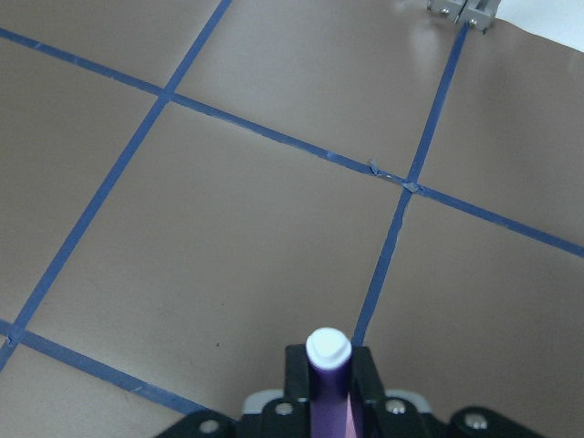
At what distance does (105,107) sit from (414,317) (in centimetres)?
33.5

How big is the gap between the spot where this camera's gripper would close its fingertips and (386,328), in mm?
191

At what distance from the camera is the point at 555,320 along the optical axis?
0.35m

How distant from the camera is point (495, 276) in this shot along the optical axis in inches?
14.21

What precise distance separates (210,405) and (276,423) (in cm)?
22.7

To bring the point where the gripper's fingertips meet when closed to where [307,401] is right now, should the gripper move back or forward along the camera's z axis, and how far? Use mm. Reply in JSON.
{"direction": "back", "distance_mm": 39}

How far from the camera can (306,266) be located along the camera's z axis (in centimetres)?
35.3

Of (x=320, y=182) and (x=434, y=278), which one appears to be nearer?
(x=434, y=278)

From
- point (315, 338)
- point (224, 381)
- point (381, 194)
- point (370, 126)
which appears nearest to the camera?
point (315, 338)

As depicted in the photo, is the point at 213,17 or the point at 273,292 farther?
the point at 213,17

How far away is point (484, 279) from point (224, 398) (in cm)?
23.2

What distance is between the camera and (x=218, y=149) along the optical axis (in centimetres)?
38.7

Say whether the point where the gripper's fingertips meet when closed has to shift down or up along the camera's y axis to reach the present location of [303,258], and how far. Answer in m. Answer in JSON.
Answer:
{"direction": "up", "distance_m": 0.026}

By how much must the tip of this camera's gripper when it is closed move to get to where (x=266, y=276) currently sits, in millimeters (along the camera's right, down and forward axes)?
(-35, -11, 187)

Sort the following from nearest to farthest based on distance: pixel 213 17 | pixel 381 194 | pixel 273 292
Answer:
1. pixel 273 292
2. pixel 381 194
3. pixel 213 17

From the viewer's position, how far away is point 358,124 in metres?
0.41

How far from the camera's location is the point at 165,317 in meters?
0.33

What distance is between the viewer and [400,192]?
0.38 m

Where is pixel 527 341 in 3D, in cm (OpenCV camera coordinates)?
(18.9, 9.8, 34.3)

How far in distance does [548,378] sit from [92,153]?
42.5 cm

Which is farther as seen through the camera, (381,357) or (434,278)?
(434,278)

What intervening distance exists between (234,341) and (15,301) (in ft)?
0.57

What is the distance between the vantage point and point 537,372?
0.33 meters

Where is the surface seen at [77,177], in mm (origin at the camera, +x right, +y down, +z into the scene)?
(-189, -38, 368)

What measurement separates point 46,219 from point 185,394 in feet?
0.61

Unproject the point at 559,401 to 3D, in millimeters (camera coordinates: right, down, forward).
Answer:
(206, 140, 327)

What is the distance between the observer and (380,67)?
43.4cm
